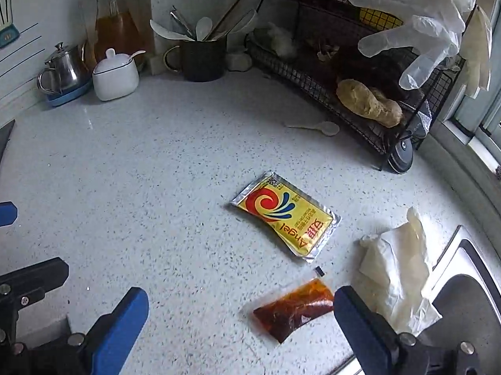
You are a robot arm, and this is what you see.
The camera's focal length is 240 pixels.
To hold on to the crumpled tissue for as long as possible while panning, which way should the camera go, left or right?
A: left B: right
B: right

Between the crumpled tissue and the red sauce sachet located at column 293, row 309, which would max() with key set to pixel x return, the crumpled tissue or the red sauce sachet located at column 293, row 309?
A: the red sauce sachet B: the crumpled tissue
B: the crumpled tissue

